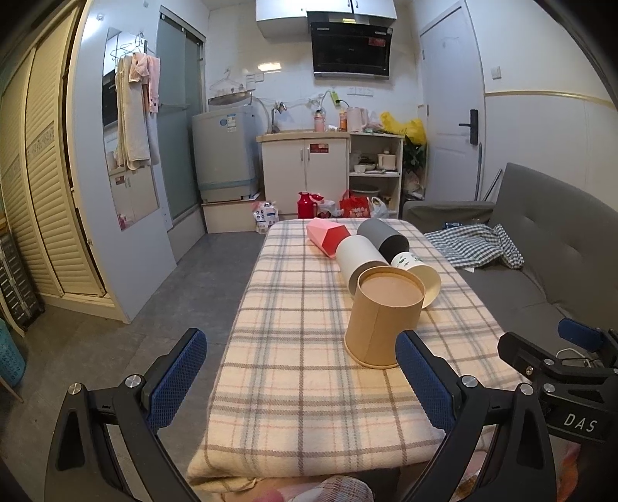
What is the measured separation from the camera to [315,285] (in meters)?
0.388

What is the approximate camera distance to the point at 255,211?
188.1cm

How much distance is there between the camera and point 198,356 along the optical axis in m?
0.094

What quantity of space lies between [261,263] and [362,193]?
1701mm

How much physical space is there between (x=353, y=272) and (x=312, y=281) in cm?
9.8

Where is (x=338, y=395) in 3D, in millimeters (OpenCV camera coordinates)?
(39, 134, 214)

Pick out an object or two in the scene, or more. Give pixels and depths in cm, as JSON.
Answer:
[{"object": "brown paper cup", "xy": [383, 316], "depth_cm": 21.2}]

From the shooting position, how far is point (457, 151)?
1.349m

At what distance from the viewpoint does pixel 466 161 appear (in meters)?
1.258

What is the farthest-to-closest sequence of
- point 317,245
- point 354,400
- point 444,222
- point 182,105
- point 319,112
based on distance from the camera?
1. point 319,112
2. point 182,105
3. point 444,222
4. point 317,245
5. point 354,400

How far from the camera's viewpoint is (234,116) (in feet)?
5.018

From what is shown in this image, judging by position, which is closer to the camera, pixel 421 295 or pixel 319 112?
pixel 421 295

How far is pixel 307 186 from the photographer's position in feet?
6.259

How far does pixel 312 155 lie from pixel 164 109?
1222mm

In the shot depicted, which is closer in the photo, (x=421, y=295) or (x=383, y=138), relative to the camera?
(x=421, y=295)

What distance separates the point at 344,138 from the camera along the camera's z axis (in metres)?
1.696

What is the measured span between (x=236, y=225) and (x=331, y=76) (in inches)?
66.76

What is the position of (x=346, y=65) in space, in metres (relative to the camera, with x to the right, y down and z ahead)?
(0.420, -1.819, 1.579)
